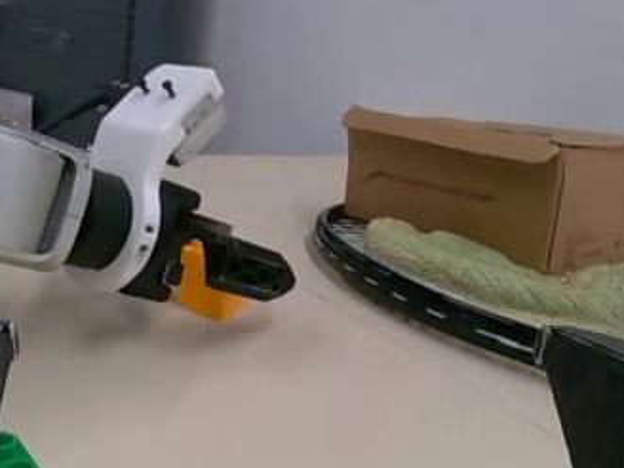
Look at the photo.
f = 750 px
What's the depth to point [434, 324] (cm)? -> 46.1 cm
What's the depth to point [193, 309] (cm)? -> 42.4 cm
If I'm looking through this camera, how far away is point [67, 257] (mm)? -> 330 mm
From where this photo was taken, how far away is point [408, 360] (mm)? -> 417 mm
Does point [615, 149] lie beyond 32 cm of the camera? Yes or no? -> yes
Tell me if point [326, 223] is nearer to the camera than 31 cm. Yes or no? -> no
